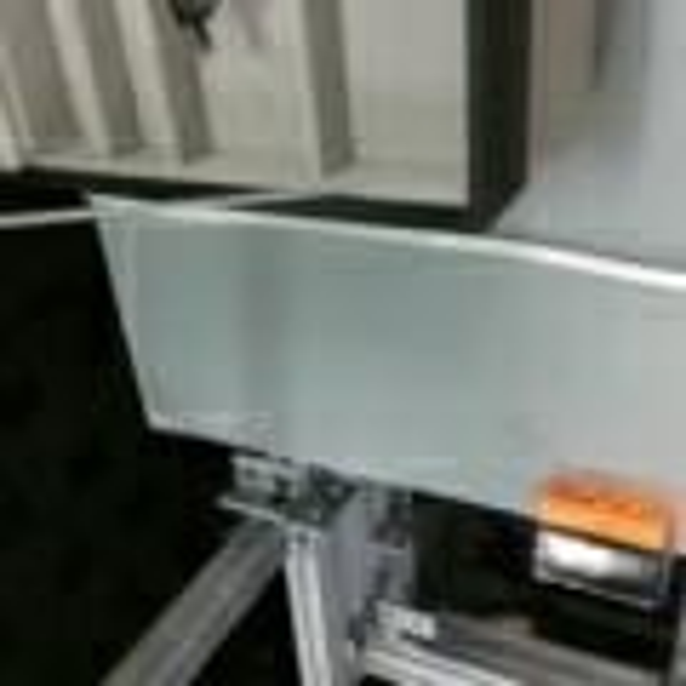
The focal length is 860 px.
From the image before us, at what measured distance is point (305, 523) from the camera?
518 mm

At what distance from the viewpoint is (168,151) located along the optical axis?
0.295 metres

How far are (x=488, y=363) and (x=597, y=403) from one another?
0.169 feet

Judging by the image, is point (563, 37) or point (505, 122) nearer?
point (505, 122)

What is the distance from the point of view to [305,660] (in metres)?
0.631

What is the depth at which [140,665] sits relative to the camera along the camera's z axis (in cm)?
44.8

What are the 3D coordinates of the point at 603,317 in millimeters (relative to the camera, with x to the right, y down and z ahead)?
(97, -22, 363)

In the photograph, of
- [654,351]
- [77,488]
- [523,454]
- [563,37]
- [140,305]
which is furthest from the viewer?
[77,488]

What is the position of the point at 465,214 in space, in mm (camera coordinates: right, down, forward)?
(26, -43, 241)

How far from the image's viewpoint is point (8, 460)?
1.733ft

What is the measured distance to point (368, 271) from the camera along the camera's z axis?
1.330 feet

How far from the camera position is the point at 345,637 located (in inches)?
25.37

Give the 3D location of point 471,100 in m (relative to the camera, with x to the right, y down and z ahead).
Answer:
(0.025, -0.068, 0.218)

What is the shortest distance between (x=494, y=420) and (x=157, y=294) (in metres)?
0.198

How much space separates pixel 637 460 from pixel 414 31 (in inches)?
8.69

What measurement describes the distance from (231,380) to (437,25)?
270 mm

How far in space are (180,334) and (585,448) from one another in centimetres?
22.9

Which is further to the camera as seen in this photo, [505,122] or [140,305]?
[140,305]

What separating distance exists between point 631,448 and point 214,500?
1.442ft

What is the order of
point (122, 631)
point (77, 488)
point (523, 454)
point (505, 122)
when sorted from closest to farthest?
point (505, 122), point (523, 454), point (77, 488), point (122, 631)

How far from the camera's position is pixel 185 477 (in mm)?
694

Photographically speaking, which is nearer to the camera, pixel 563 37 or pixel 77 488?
pixel 563 37

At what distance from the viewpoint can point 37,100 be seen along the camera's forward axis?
30.9 cm
